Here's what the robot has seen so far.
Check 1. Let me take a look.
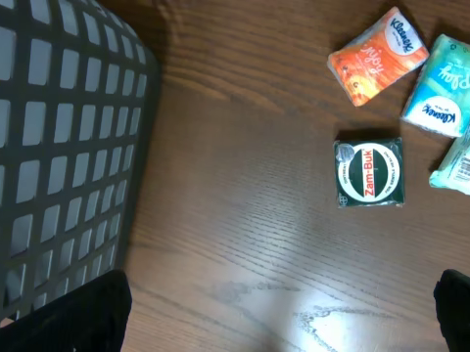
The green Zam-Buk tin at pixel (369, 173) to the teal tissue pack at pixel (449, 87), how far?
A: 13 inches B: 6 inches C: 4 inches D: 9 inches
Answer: C: 4 inches
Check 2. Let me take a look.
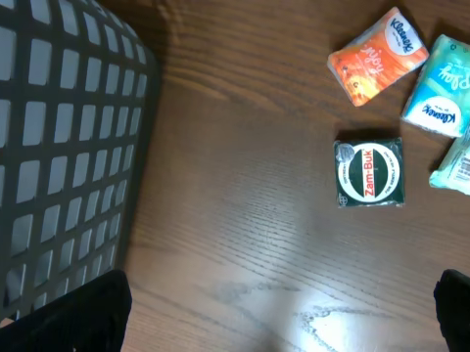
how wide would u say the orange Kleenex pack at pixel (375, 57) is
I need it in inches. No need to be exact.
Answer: 2 inches
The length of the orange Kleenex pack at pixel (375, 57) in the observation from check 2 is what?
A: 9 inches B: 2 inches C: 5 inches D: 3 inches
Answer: D: 3 inches
